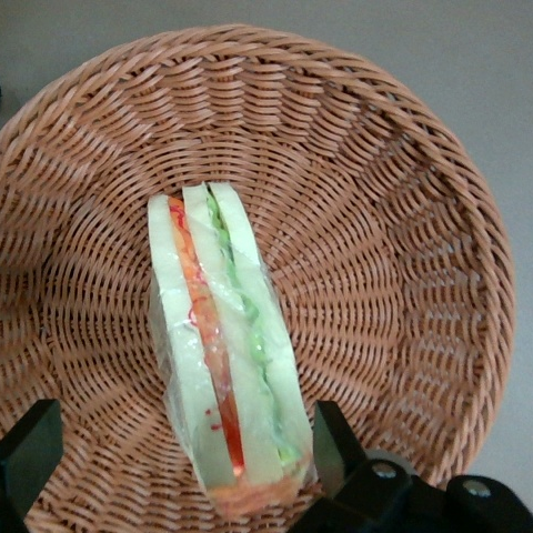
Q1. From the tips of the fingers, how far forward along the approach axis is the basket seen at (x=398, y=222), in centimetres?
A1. 9.5

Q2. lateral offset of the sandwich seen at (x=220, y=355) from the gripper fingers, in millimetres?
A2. right by 11

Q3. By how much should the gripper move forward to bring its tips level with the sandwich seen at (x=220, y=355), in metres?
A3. 0.009

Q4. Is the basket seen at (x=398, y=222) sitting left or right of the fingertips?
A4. right

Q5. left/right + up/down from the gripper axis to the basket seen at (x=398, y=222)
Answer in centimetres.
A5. right by 11.3 / up by 6.6

